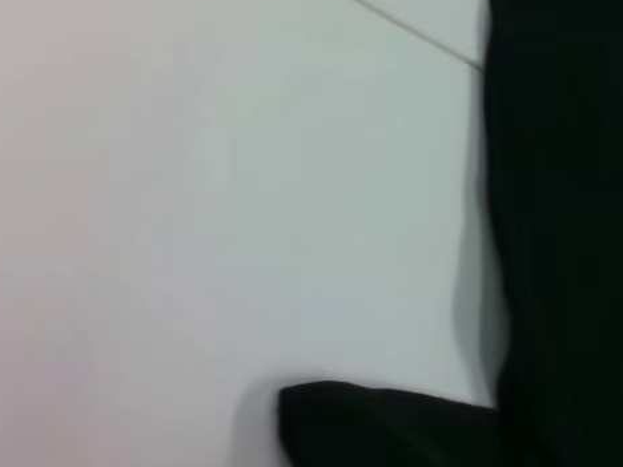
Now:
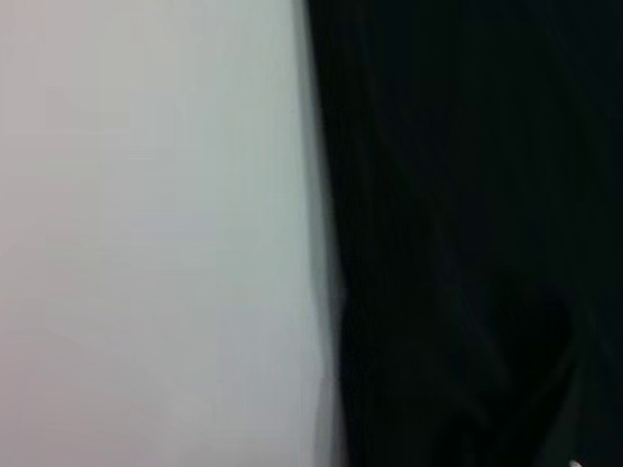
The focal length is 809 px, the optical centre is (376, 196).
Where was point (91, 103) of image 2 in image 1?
[380, 367]
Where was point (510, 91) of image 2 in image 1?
out of view
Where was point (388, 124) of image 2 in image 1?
[615, 298]
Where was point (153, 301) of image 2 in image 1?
out of view
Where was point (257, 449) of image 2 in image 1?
out of view
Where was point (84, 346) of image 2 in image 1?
out of view
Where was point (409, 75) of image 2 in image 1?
out of view
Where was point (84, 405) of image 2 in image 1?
out of view
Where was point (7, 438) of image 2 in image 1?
out of view
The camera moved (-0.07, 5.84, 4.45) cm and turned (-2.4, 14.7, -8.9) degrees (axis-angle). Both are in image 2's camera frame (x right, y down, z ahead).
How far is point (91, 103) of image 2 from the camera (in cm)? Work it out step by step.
In image 1: (380, 367)
Lens distortion: small
Without the rotation = (380, 367) rotated by (2.4, -14.7, 8.9) degrees = (145, 319)
Parallax in y = 319 - 103 = 216 px
Pixels from centre = 319 - 196 = 123 px
Depth = (focal length * move down - pixels from centre * move ahead) / parallax = (809 * 5.84 - 123 * 4.45) / 216 = (4724.56 - 547.35) / 216 = 4177.21 / 216 = 19.3 cm
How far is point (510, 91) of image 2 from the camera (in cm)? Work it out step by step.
In image 1: out of view, so can't triangulate
Depth by eye: about 37.2 cm
